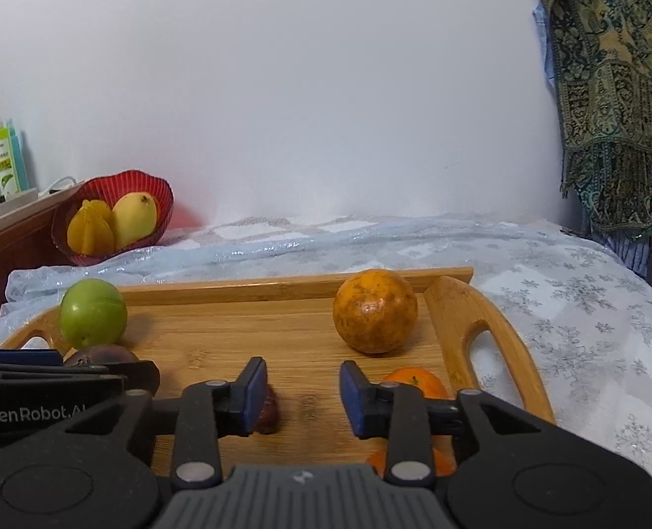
Question: between the orange near (375,311) and the tray near (299,338) which is further from camera
Answer: the tray

Question: What's the distance from my viewpoint to the spot at pixel (163,319)?
Answer: 29 centimeters

Question: Could you estimate how far the spot at pixel (207,193) is from the camera?
Answer: 67 centimeters

